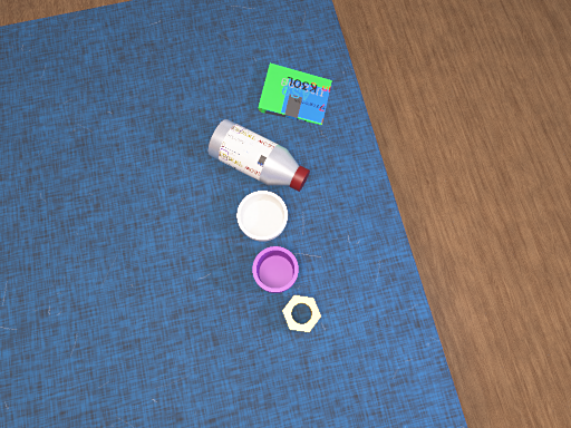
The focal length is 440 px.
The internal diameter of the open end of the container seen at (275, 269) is 0.044 metres.
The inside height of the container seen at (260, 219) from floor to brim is 0.022 metres.
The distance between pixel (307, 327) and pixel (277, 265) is 0.081 metres.
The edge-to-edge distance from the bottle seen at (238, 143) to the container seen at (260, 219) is 0.009 metres.
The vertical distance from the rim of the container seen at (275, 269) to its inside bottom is 0.031 metres.
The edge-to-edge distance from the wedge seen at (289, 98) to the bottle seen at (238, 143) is 0.042 metres.
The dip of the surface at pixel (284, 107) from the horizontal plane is 8 deg.
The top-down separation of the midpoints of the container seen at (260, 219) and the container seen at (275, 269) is 0.069 metres.
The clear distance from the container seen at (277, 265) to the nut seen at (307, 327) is 0.010 metres.
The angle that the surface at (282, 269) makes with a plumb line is 90 deg.
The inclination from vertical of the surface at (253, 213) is 89 deg.
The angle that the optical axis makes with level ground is 75 deg.
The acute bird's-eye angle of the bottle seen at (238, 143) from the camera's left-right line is 28 deg.
